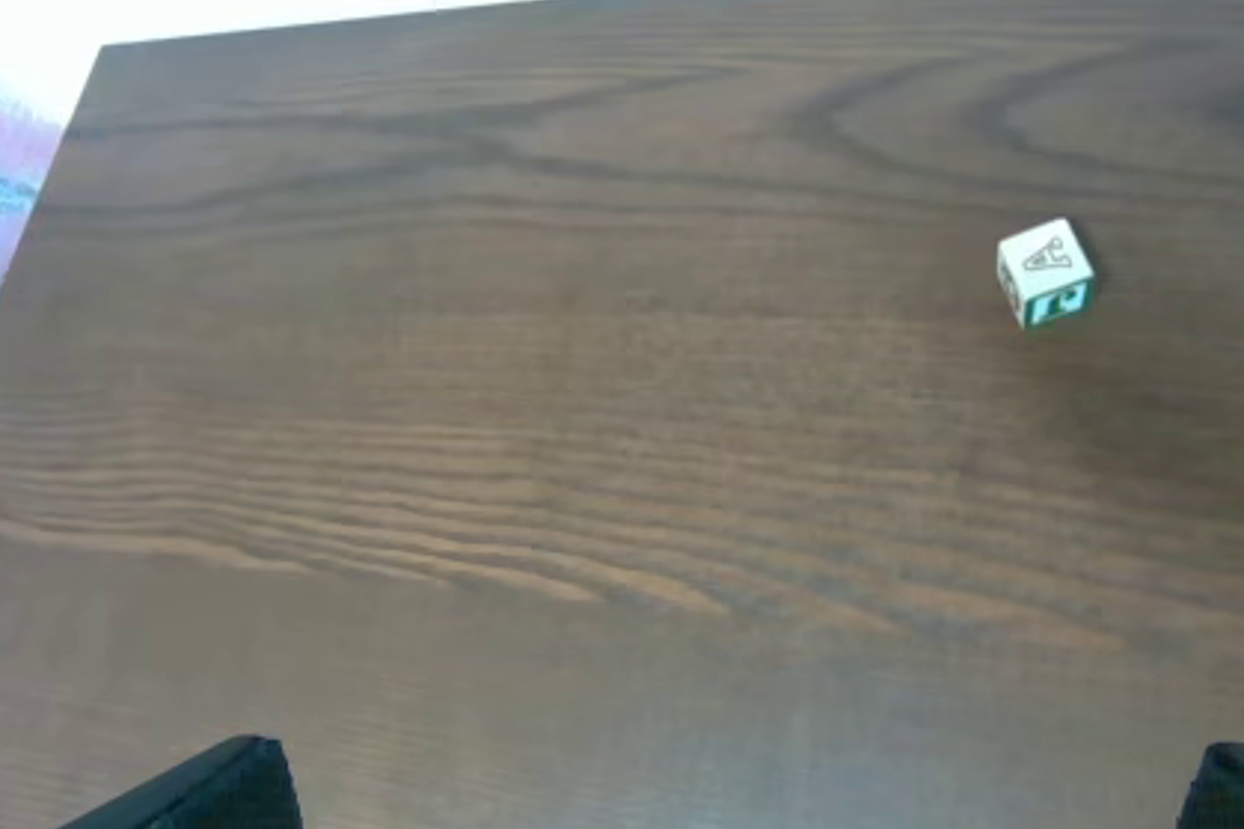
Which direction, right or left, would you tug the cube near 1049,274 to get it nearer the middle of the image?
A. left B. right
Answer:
A
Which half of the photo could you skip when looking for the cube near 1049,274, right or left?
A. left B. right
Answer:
A
